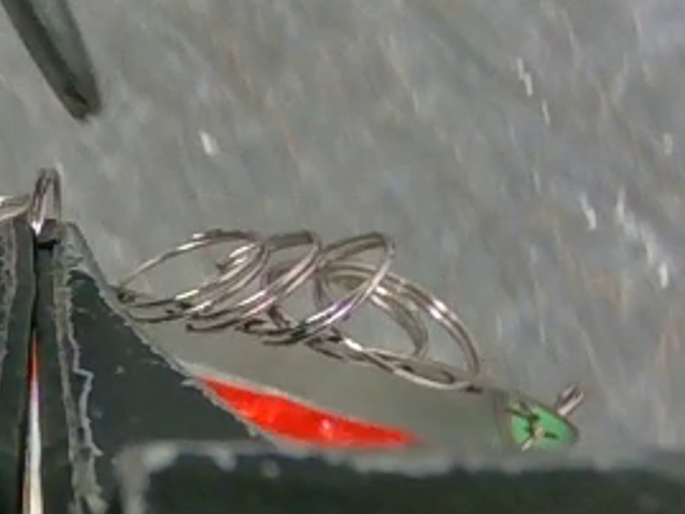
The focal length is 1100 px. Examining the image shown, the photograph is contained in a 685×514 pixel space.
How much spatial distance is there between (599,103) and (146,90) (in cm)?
18.4

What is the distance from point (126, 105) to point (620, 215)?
0.660 feet

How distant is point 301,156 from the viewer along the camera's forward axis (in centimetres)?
46.9

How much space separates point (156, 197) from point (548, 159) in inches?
6.15

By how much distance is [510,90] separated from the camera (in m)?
0.48

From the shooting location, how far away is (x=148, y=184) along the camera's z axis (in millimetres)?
466

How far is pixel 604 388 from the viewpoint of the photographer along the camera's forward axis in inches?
17.34

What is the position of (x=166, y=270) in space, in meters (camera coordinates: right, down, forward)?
(-0.072, 0.006, 0.454)

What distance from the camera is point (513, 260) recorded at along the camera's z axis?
1.490 feet

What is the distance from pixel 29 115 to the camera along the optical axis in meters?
0.48

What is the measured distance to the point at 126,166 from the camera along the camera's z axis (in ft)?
1.54

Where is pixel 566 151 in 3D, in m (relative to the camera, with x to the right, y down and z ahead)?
(0.084, -0.043, 0.468)

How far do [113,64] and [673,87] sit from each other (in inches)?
8.96

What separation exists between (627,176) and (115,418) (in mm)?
402

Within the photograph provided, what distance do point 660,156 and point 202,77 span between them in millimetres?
183

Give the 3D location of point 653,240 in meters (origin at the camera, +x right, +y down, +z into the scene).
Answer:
(0.111, -0.008, 0.457)

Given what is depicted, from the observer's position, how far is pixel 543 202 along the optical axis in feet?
1.51

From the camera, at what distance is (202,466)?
3.5 centimetres
